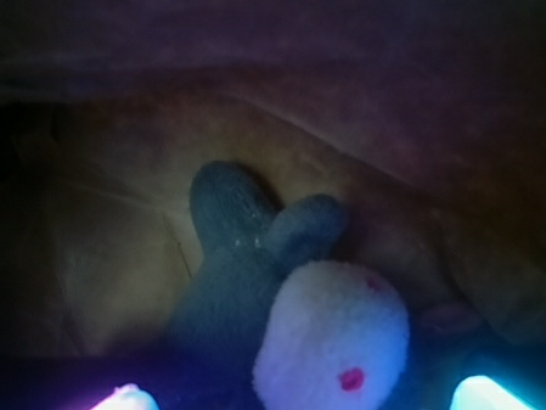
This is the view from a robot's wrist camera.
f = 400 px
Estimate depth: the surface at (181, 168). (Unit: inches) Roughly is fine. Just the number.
4

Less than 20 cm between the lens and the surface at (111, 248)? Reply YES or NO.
YES

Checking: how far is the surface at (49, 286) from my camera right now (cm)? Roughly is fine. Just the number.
10

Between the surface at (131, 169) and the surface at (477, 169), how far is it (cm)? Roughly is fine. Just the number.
8

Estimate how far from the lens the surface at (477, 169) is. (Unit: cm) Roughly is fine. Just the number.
9

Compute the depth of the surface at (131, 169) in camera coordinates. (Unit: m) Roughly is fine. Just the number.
0.10

